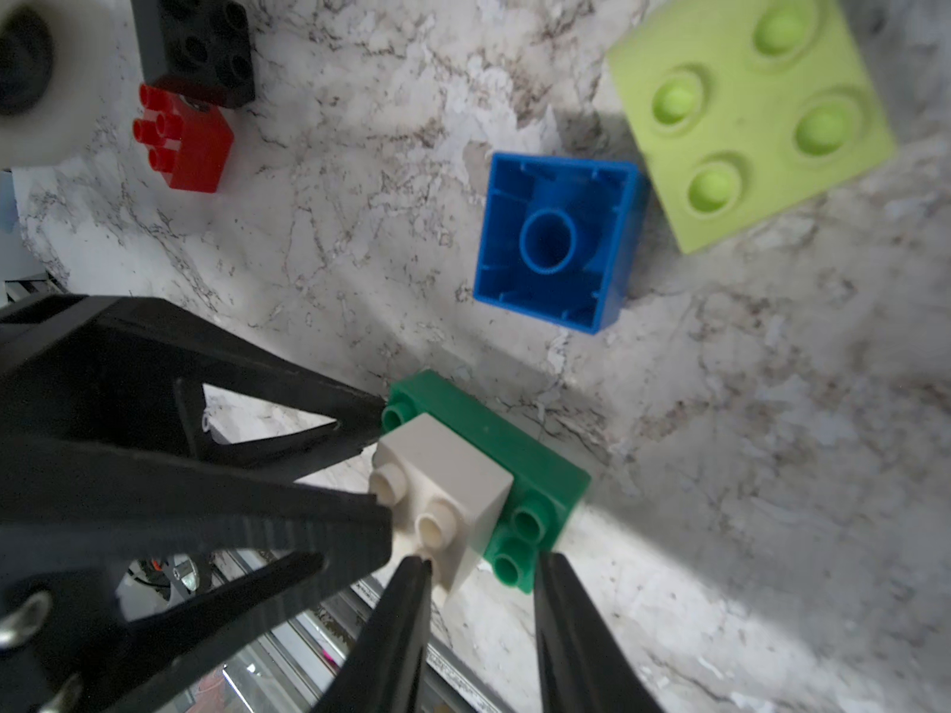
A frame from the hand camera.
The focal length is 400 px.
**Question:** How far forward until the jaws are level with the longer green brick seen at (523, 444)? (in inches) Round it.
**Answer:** 1 in

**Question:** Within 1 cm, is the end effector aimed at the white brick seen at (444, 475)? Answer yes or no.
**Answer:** No

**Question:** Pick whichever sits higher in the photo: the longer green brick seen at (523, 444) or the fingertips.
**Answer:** The longer green brick seen at (523, 444)

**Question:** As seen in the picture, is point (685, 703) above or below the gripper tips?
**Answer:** Below

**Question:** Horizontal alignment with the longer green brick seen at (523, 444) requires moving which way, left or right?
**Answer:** Right

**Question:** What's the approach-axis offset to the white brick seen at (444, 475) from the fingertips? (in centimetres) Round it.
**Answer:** 1 cm

